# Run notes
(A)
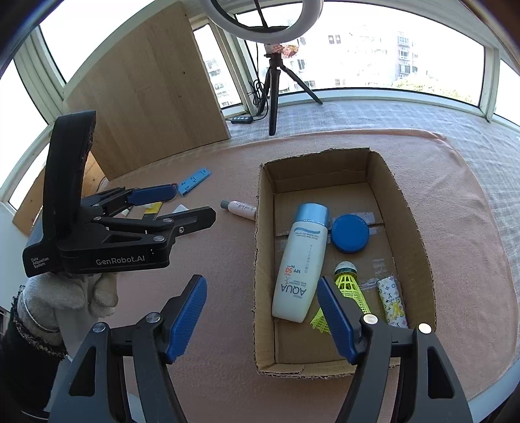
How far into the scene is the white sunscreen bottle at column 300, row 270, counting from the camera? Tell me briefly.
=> About 21.0 cm from the camera.
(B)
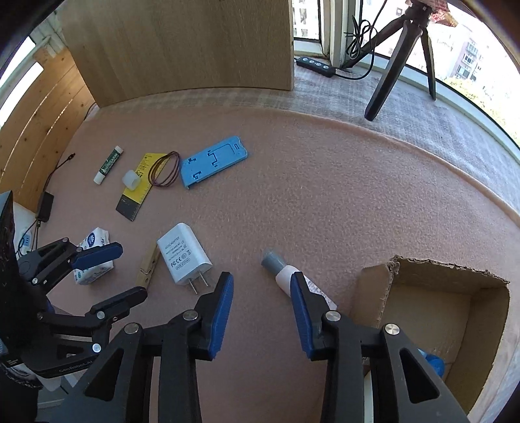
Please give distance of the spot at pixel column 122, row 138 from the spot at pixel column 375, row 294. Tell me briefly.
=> About 41.7 cm.
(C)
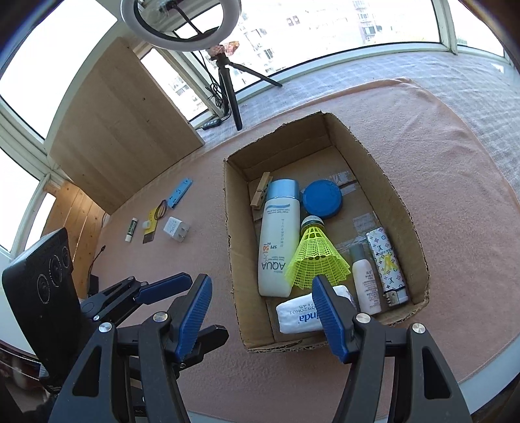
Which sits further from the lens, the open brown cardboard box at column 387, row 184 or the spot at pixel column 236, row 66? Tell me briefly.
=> The spot at pixel column 236, row 66, I'd say.
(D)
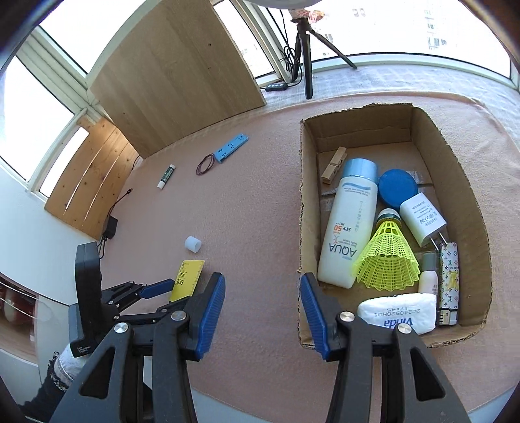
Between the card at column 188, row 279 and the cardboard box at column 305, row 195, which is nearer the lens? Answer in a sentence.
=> The nearer one is the cardboard box.
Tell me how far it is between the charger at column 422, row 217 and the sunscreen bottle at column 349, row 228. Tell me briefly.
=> Around 8.0 cm.
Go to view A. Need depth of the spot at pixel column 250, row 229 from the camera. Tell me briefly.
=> Around 30.0 cm.
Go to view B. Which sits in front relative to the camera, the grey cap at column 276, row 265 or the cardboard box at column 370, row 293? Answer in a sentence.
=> That's the cardboard box.
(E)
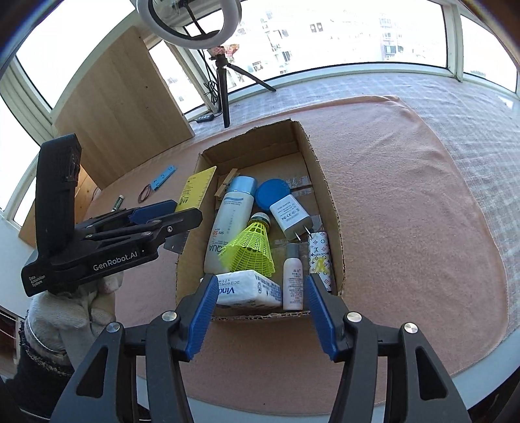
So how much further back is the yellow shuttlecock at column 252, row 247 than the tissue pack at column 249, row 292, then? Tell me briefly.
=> Roughly 4.9 cm.
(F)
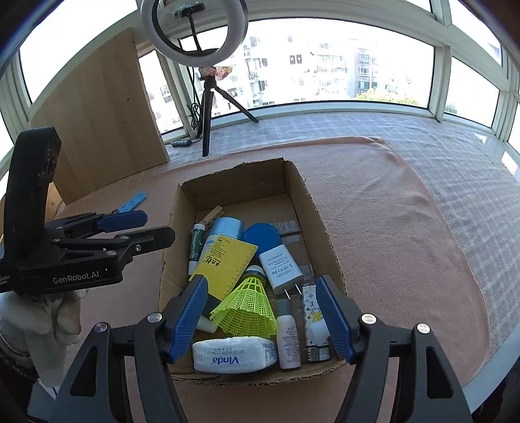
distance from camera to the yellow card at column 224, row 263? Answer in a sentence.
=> That's 22.1 cm.
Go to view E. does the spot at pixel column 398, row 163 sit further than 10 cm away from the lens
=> yes
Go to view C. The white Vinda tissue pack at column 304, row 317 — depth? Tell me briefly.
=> Depth: 12.6 cm.
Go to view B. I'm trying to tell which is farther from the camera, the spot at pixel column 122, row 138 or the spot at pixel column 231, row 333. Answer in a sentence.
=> The spot at pixel column 122, row 138 lies farther out.
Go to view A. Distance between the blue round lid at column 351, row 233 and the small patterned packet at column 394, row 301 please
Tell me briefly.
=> Looks like 9.9 cm.
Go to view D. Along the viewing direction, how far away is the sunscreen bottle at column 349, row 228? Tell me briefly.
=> Somewhere near 18.0 cm.
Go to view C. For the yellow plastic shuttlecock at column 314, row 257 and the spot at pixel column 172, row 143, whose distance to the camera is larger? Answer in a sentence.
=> It would be the spot at pixel column 172, row 143.
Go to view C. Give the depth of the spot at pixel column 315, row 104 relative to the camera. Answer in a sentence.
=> The spot at pixel column 315, row 104 sits about 35.0 cm away.
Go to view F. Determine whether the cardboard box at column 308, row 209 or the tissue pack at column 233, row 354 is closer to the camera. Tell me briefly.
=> The tissue pack, it seems.
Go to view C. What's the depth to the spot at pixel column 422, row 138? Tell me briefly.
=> Estimated at 21.1 cm.
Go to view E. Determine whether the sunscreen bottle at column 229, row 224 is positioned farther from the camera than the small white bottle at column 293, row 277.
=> yes
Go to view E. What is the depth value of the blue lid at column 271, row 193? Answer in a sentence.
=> I'd say 26.9 cm.
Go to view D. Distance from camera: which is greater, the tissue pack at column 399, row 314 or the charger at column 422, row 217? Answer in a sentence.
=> The charger is farther.
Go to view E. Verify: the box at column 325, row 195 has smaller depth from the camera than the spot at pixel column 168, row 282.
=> yes
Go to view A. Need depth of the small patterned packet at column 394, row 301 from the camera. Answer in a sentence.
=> I'd estimate 17.0 cm.
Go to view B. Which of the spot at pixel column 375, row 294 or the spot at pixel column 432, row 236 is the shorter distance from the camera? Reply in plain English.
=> The spot at pixel column 375, row 294, by the look of it.
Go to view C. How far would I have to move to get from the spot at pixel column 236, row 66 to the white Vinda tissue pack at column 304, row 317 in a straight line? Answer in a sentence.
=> It comes to 50.8 cm.
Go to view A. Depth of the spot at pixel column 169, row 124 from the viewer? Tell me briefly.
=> Roughly 44.7 cm.
